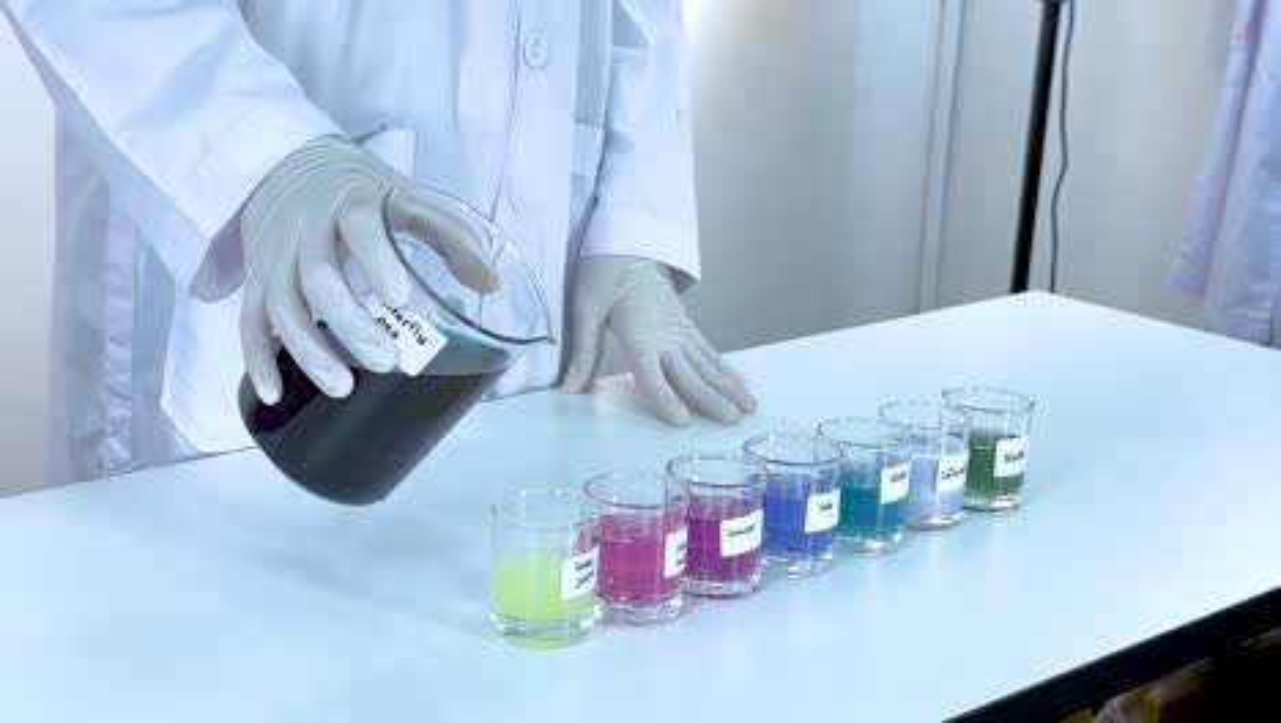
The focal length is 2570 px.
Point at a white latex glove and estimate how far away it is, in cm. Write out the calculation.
Position in the image: (316, 250)
Opposite edges: (258, 395), (392, 168)
Size in the image = sqrt((392 - 258)**2 + (395 - 168)**2) = 264 px
True size ~ 12.3 cm
Depth = focal length * true size / size in the image = 2570 * 12.3 / 264 = 119.7 cm
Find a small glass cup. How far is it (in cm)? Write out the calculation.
Position in the image: (543, 568)
Opposite edges: (543, 647), (546, 491)
Size in the image = sqrt((546 - 543)**2 + (647 - 491)**2) = 156 px
True size ~ 6.9 cm
Depth = focal length * true size / size in the image = 2570 * 6.9 / 156 = 113.7 cm
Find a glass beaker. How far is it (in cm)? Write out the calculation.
Position in the image: (422, 376)
Opposite edges: (291, 477), (524, 258)
Size in the image = sqrt((524 - 291)**2 + (477 - 258)**2) = 320 px
True size ~ 14.4 cm
Depth = focal length * true size / size in the image = 2570 * 14.4 / 320 = 115.7 cm
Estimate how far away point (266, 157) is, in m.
1.267
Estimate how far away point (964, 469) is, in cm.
132.0
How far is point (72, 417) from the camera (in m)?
1.566
